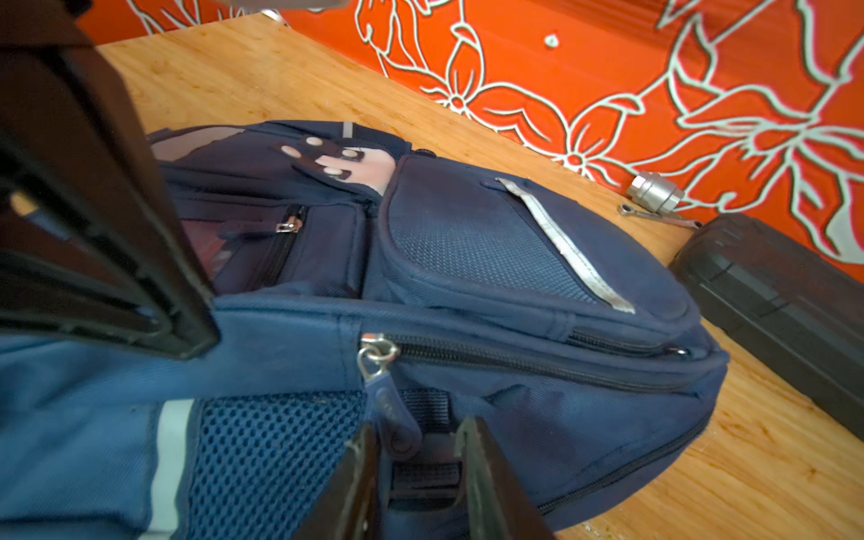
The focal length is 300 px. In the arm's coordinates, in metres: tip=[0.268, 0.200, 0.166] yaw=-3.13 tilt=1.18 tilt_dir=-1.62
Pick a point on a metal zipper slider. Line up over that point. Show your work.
Metal zipper slider: pixel (400, 434)
Spot straight below the gripper: (418, 432)
Error right in the picture ≈ -0.006 m
Error up in the picture ≈ -0.001 m
Picture right, in the arm's axes = (cos(yaw), sin(yaw)) = (cos(-3.13), sin(-3.13)) = (-1.000, -0.012)
Picture up, in the arm's axes = (-sin(yaw), cos(yaw)) = (0.012, -1.000)
Move = error right × picture right + error up × picture up = -0.006 × (-1.000, -0.012) + (-0.001) × (0.012, -1.000) = (0.006, 0.001) m
New position = tip + move = (0.268, 0.200) + (0.006, 0.001) = (0.274, 0.201) m
Length of the move = √(0.006² + 0.001²) = 0.006 m
Already lined up (within 0.02 m)? 0.006 < 0.02, so yes
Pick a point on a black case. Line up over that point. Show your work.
Black case: pixel (766, 289)
Spot straight below the gripper: (418, 432)
Error right in the picture ≈ 0.368 m
Error up in the picture ≈ 0.151 m
Picture right, in the arm's axes = (cos(yaw), sin(yaw)) = (cos(-3.13), sin(-3.13)) = (-1.000, -0.012)
Picture up, in the arm's axes = (-sin(yaw), cos(yaw)) = (0.012, -1.000)
Move = error right × picture right + error up × picture up = 0.368 × (-1.000, -0.012) + 0.151 × (0.012, -1.000) = (-0.366, -0.155) m
New position = tip + move = (0.268, 0.200) + (-0.366, -0.155) = (-0.098, 0.045) m
Length of the move = √((-0.366)² + (-0.155)²) = 0.397 m
Already lined up (within 0.02 m)? 0.397 ≥ 0.02, so no
